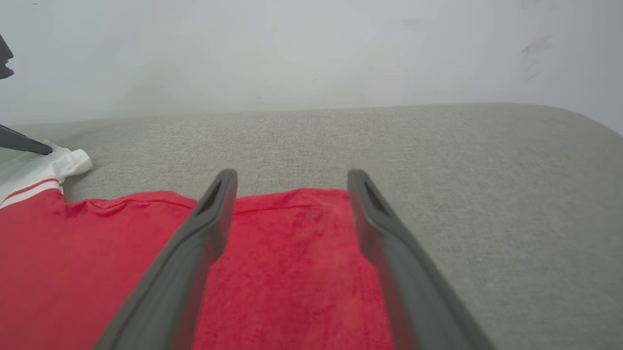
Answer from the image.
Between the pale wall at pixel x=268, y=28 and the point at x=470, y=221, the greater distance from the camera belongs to the pale wall at pixel x=268, y=28.
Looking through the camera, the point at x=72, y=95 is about 21 inches away.
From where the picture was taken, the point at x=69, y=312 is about 6 inches away.
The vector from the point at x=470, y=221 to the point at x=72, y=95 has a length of 28 inches.
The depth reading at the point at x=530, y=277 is 7 inches.
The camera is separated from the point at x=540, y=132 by 12 inches.
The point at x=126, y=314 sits 2 inches from the camera.
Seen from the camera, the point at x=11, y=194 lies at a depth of 9 inches.
